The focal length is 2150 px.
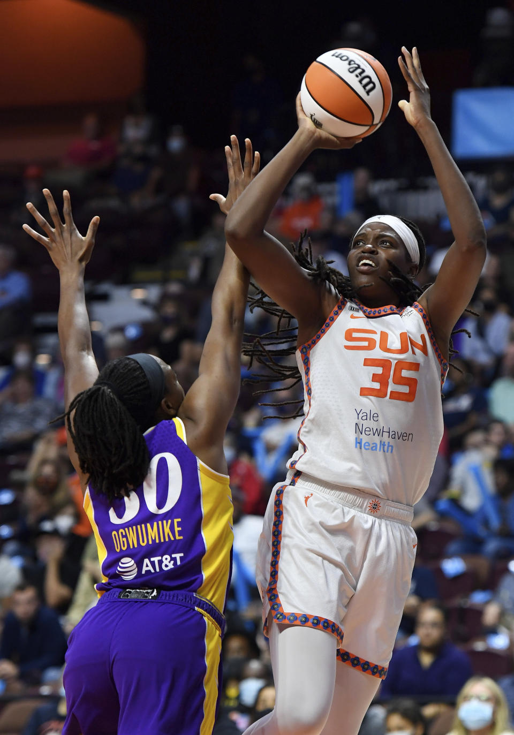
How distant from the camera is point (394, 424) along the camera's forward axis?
22.7 feet

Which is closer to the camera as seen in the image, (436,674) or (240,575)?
(436,674)

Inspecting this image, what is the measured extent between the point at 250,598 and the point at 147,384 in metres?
9.64

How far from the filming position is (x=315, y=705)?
647 cm

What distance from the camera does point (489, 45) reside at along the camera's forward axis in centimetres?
2580

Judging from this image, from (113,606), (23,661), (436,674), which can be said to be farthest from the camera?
(23,661)

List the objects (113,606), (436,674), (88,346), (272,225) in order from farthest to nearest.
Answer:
(272,225) > (436,674) > (88,346) > (113,606)

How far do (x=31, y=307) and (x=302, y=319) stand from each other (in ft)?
62.6

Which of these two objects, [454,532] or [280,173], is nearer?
[280,173]

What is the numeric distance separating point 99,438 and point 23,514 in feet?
41.7

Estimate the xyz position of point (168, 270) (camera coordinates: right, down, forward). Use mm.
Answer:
(-1160, -1275, 28078)

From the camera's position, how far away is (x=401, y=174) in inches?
998

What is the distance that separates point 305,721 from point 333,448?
94 cm

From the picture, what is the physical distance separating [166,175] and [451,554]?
1439cm

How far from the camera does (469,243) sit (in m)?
6.83

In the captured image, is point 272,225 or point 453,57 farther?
point 453,57

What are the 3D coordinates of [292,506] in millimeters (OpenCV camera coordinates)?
(116, 455, 7020)

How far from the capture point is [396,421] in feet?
22.7

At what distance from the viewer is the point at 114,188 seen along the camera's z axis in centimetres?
2950

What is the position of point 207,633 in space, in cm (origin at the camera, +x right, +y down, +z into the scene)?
(-15, 80, 644)

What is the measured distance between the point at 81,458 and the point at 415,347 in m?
1.17

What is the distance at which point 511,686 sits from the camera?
492 inches

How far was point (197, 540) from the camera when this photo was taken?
653 centimetres
